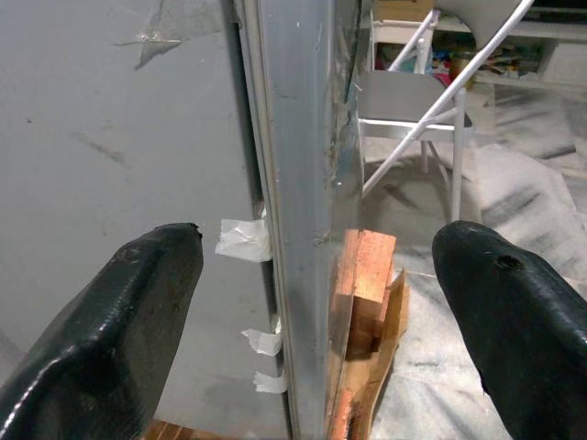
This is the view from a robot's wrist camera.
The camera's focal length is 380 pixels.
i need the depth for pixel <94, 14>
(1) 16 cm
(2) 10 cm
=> 1
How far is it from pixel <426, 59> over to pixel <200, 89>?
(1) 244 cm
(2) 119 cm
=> 2
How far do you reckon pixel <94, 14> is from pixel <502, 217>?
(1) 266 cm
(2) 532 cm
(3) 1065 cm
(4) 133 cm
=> 4
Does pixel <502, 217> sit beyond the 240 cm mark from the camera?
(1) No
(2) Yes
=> 1
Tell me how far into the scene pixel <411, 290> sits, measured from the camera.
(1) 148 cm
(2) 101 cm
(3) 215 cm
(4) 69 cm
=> 2
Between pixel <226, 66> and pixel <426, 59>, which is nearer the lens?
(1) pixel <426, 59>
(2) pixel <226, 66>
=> 2
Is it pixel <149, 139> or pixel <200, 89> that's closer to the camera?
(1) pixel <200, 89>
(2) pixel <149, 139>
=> 1
